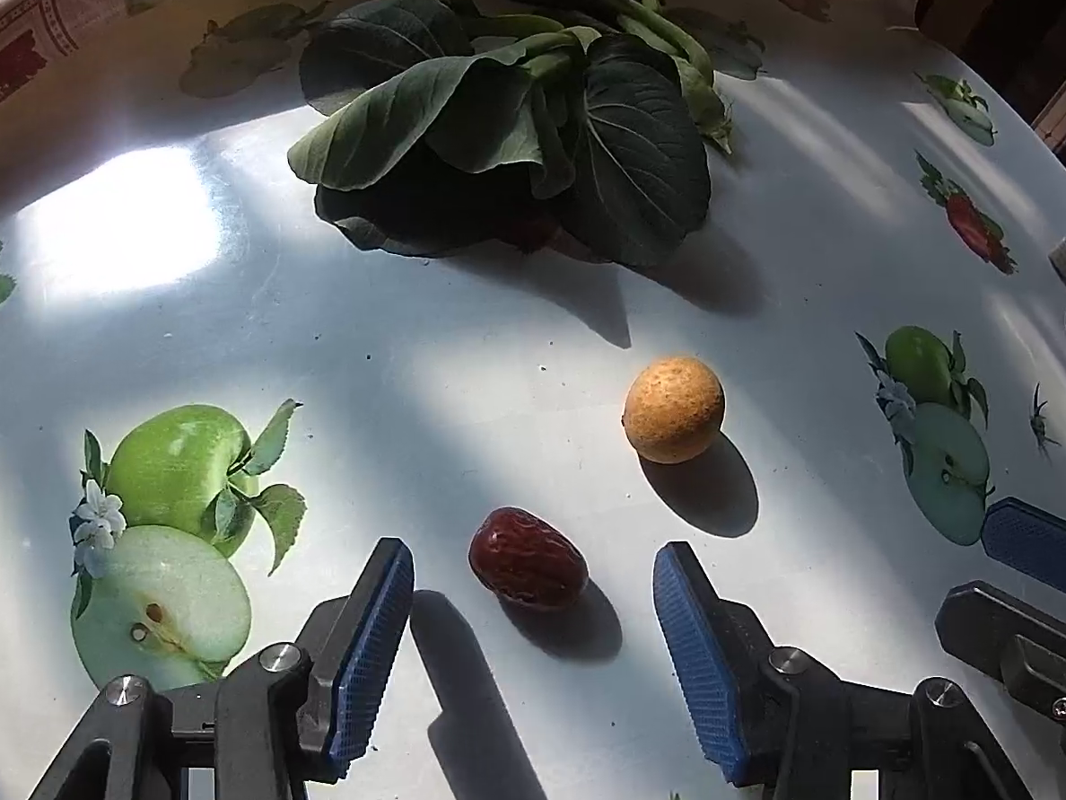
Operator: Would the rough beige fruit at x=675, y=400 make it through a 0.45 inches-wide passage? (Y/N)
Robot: N.
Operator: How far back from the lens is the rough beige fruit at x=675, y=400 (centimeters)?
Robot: Approx. 13.1 centimeters.
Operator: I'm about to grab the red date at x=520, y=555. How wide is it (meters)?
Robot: Approx. 0.020 meters.
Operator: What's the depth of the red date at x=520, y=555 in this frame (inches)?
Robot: Approx. 4.7 inches.
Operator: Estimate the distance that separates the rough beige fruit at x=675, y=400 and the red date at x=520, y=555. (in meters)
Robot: Approx. 0.052 meters.
